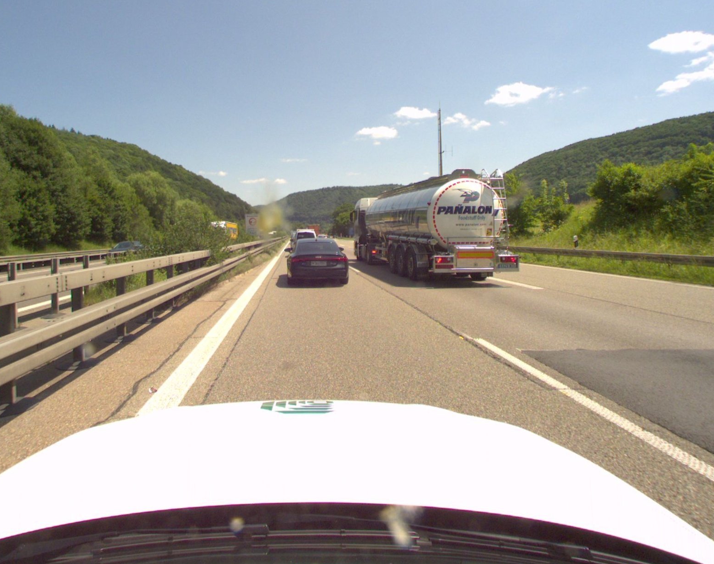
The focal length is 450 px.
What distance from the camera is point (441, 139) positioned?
2589 inches

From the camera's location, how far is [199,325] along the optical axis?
7.42 meters

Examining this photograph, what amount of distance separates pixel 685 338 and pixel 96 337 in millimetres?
7795

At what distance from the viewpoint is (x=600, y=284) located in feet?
45.8

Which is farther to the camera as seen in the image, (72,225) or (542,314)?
(72,225)

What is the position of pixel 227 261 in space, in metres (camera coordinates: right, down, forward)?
(-4.23, -0.63, 13.83)

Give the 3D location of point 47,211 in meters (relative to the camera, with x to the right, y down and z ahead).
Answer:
(-28.90, -6.32, 37.19)

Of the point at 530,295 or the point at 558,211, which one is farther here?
the point at 558,211

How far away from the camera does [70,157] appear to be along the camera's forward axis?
4592cm

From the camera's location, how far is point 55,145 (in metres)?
40.9

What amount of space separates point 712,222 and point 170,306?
20.6 meters

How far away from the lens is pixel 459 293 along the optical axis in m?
11.9

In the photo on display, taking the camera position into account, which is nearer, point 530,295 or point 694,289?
point 530,295

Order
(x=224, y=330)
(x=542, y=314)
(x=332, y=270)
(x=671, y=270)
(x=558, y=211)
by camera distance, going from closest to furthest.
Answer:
1. (x=224, y=330)
2. (x=542, y=314)
3. (x=332, y=270)
4. (x=671, y=270)
5. (x=558, y=211)

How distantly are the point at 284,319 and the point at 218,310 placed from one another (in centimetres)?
166

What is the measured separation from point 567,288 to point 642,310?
3476 mm

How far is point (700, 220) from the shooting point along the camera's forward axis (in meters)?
20.6

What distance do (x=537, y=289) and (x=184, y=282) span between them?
9.11 m

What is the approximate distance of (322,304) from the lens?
9836mm

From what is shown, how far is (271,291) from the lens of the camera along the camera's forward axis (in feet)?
39.9

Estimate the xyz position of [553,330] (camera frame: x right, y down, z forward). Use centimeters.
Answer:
(293, 70, 756)

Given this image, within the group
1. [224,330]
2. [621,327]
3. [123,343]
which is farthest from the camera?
[621,327]

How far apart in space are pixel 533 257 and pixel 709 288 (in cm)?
1033
